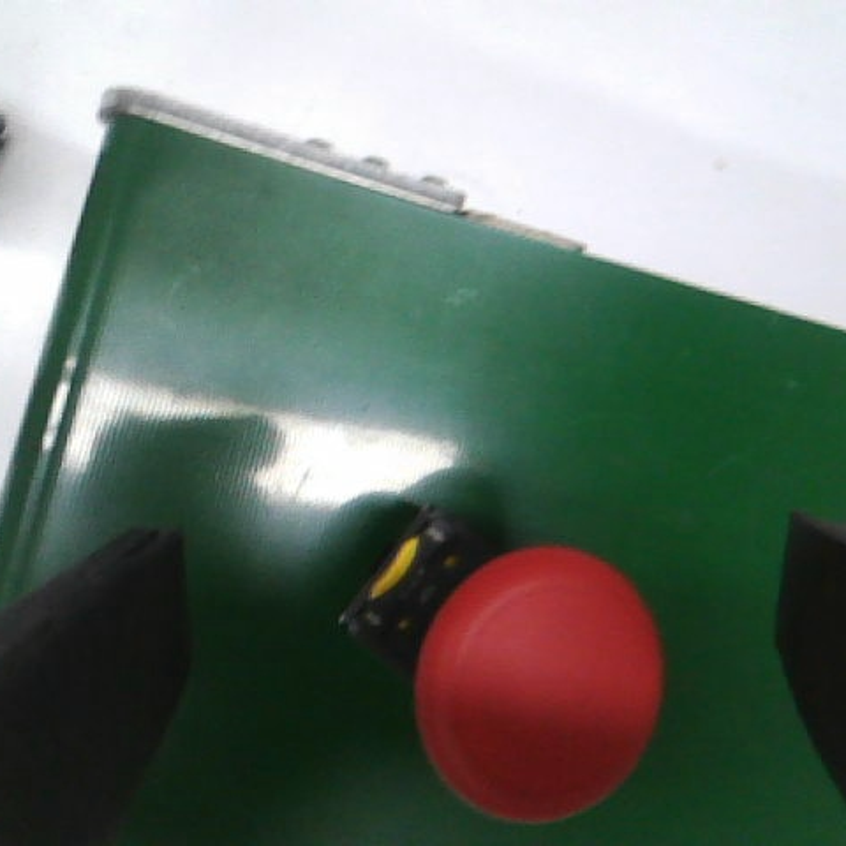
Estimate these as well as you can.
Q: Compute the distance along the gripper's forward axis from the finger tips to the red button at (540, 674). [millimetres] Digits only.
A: 8
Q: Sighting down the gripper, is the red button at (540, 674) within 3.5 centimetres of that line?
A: yep
